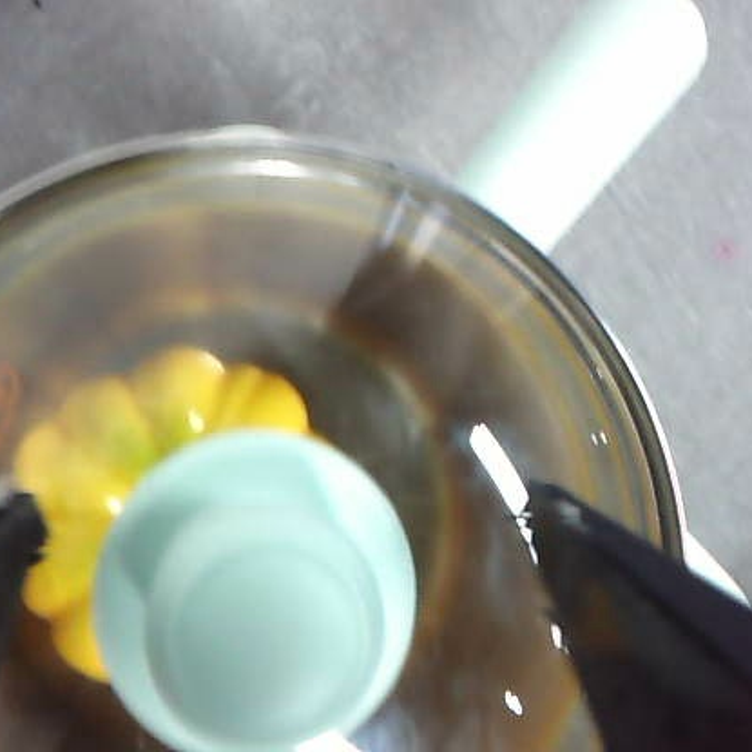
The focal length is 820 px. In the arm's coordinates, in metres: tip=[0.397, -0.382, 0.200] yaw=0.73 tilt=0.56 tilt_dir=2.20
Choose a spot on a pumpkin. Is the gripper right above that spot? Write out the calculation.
Pumpkin: at (127, 462)
Spot straight below the gripper: (290, 515)
Offset right in the image ≈ -0.027 m
Offset up in the image ≈ 0.008 m
Image right, in the arm's axes = (cos(yaw), sin(yaw)) = (cos(0.73), sin(0.73)) = (0.745, 0.667)
Image up, in the arm's axes = (-sin(yaw), cos(yaw)) = (-0.667, 0.745)
Move = offset right × image right + offset up × image up = -0.027 × (0.745, 0.667) + 0.008 × (-0.667, 0.745) = (-0.025, -0.012) m
Target = tip + move = (0.397, -0.382) + (-0.025, -0.012) = (0.372, -0.394) m
Length of the move = √((-0.025)² + (-0.012)²) = 0.028 m
Lined up (within 0.02 m)? 0.028 ≥ 0.02, so no
